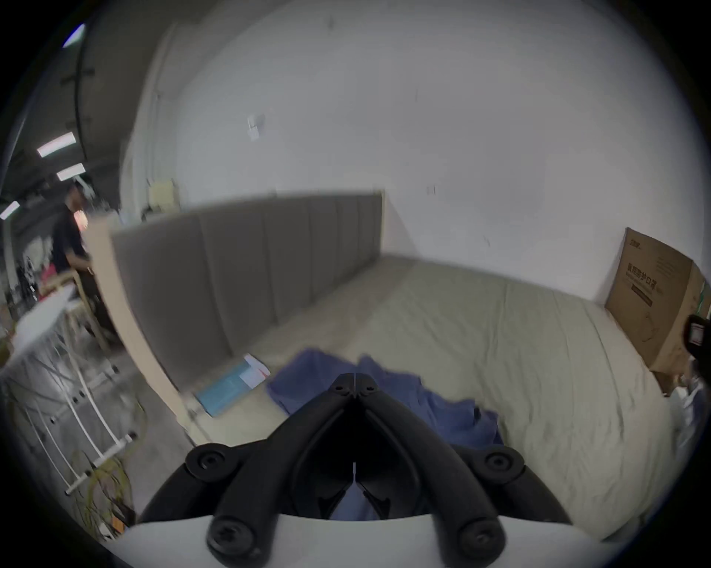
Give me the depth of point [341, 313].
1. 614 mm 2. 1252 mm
1
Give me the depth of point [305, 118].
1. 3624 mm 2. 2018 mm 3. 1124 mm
3
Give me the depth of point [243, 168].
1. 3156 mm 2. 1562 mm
2
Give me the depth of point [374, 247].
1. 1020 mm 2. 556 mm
1
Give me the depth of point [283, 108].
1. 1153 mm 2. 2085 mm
1
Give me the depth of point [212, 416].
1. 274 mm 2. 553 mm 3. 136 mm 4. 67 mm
1
